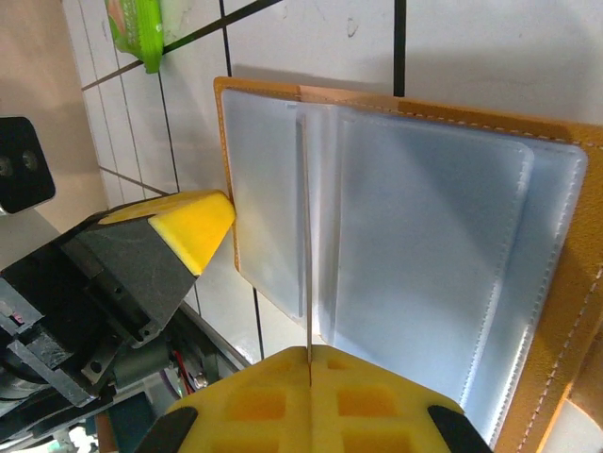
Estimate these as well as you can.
What depth would a depth sensor at the camera report for the point at [70, 238]? [centimetres]
17.5 centimeters
Looking at this photo, would you say the point at [89, 155] is nearer to the camera than the point at [556, 311]?
no
depth from camera for the point at [89, 17]
[centimetres]
36.0 centimeters
